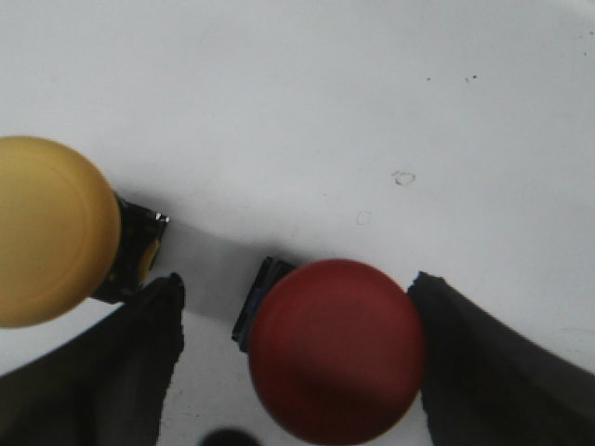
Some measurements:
(1) What depth does the camera see the spot at (x=429, y=292) at? (Unit: centimeters)
Solution: Around 10.7 cm.
(2) Hey, which is nearer the camera, the spot at (x=459, y=334) or the spot at (x=388, y=260)?
Solution: The spot at (x=459, y=334) is the nearer one.
(3) Is the spot at (x=66, y=358) nearer the camera than the spot at (x=457, y=245), or is it the reverse?
Solution: Closer: the spot at (x=66, y=358)
(4) From the viewpoint of this shot, is the spot at (x=237, y=430) under 30 cm away?
Solution: Yes.
